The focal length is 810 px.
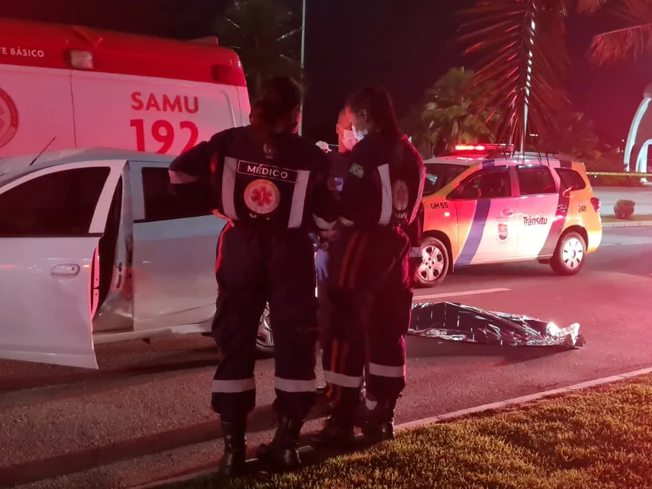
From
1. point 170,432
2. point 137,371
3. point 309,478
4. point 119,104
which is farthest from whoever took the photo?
point 119,104

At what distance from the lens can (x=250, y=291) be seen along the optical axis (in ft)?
12.3

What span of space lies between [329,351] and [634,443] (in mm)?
1696

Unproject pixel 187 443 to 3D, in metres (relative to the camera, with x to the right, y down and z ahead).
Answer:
(-0.77, 1.11, 4.58)

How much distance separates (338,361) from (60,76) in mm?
4169

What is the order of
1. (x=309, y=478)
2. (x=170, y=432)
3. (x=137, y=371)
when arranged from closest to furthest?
(x=309, y=478) → (x=170, y=432) → (x=137, y=371)

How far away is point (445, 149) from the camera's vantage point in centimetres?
1219

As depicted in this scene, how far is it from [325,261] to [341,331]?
0.38 m

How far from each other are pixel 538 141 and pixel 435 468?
1.96 m

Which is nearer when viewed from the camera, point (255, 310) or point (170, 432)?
point (255, 310)

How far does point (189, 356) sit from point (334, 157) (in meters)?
2.73

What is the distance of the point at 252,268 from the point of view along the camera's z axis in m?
3.71

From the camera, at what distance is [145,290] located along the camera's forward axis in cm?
554

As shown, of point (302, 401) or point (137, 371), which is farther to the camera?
point (137, 371)

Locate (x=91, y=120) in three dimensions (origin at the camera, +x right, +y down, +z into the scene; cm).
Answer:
(-203, -108, 724)

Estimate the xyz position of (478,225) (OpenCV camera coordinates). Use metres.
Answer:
(1.93, -0.24, 10.15)

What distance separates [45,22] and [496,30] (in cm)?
590

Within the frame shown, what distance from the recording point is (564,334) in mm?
7012

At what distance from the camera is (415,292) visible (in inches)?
370

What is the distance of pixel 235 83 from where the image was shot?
8.15 m

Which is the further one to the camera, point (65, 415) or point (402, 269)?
point (65, 415)

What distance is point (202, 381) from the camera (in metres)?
5.80

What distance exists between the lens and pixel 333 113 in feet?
18.1
